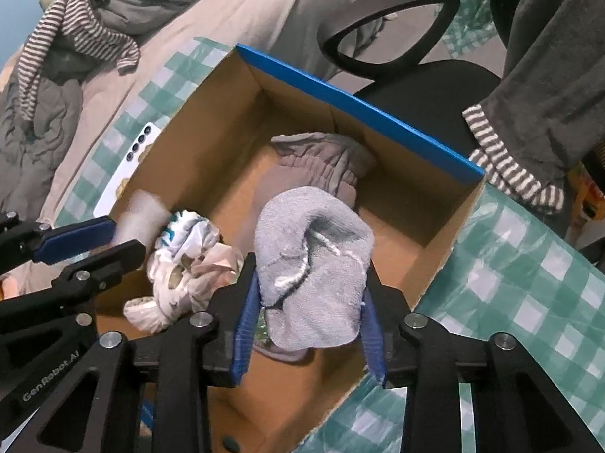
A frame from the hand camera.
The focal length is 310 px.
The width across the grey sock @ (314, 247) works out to 4.1 centimeters.
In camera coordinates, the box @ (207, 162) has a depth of 30.0 centimeters.
